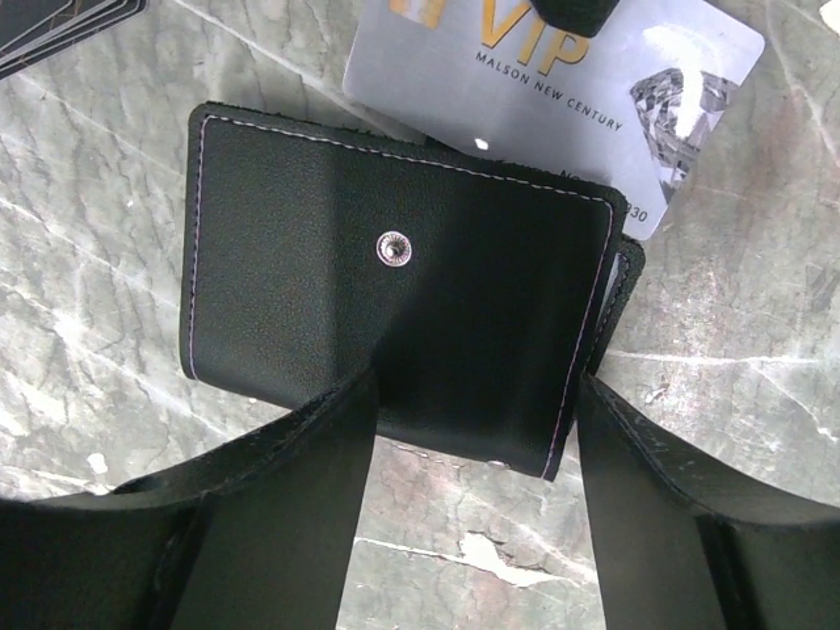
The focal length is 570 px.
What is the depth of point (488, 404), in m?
0.148
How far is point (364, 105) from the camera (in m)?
0.142
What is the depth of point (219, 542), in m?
0.065
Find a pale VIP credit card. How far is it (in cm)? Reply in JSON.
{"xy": [600, 108], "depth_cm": 13.9}
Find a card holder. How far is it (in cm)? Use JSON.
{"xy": [418, 261], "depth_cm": 13.8}
